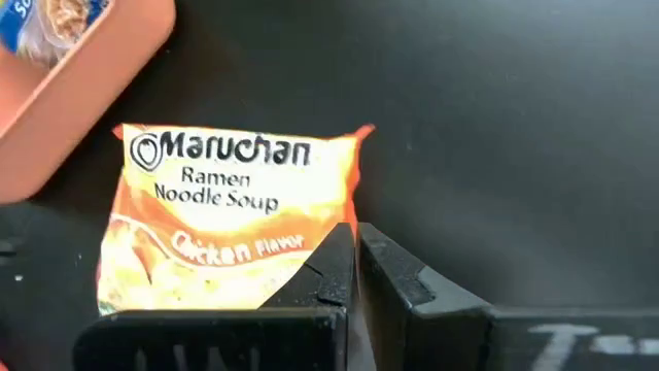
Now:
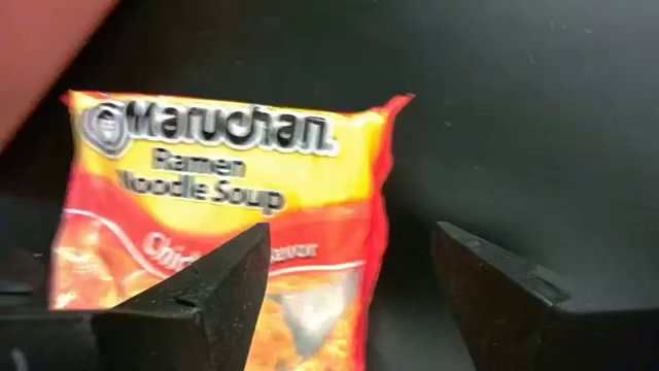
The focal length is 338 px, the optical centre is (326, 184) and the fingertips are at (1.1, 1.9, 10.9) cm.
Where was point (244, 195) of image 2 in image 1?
[249, 201]
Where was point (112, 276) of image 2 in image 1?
[144, 268]
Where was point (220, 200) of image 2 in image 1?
[231, 205]
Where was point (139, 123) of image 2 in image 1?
[172, 148]
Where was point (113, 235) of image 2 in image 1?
[147, 234]
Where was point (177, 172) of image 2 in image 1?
[200, 184]
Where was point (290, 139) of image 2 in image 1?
[284, 159]
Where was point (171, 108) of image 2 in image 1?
[195, 137]
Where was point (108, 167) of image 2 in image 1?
[147, 181]
